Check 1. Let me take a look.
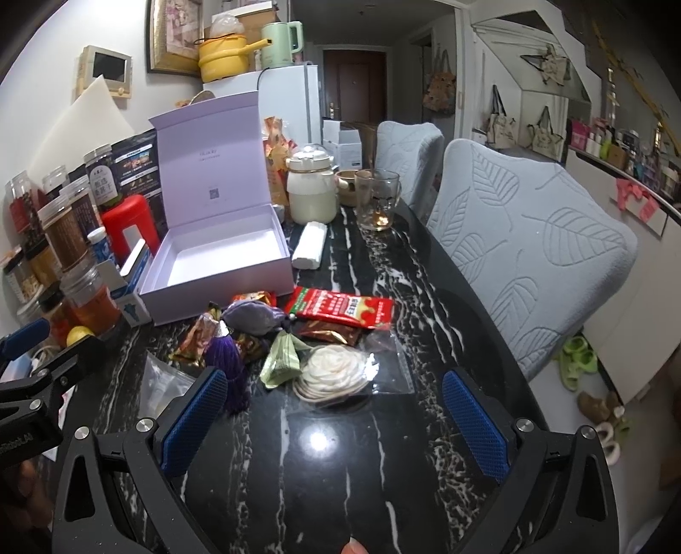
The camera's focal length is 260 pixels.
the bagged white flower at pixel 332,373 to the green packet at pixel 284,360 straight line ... 0.048 m
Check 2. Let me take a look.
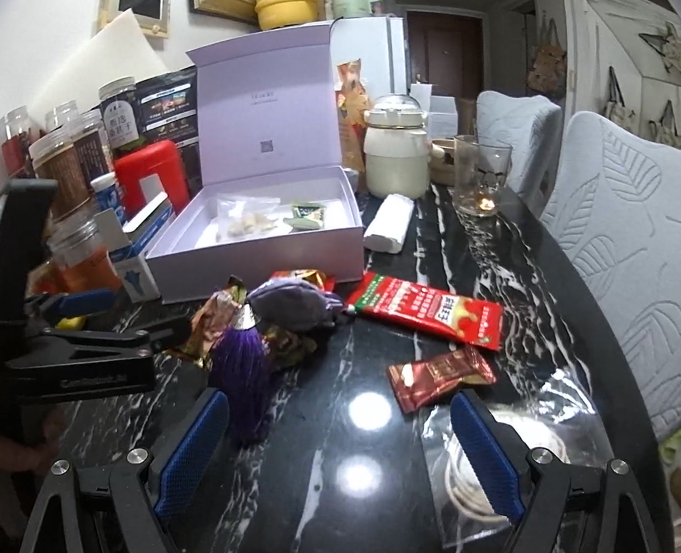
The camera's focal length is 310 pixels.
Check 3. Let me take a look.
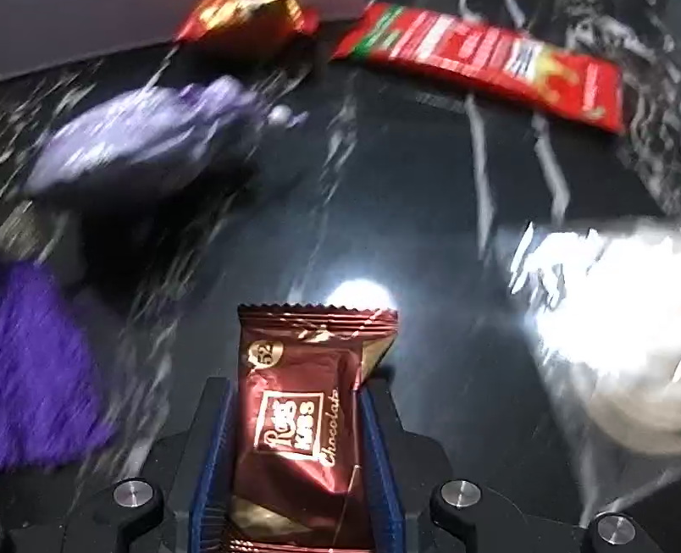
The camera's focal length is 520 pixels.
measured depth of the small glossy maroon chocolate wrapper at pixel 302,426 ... 0.113 m
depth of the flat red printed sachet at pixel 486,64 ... 0.212 m
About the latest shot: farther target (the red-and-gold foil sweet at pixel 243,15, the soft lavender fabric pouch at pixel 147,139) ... The red-and-gold foil sweet
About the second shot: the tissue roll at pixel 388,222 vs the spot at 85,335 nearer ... The spot at 85,335
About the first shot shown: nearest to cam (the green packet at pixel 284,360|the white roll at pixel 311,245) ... The green packet
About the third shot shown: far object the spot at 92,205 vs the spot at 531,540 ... The spot at 92,205
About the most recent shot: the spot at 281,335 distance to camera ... 0.124 m
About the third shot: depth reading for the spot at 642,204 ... 0.177 m
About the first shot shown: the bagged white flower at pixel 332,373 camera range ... 0.241 m
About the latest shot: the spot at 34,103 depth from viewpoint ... 0.228 m
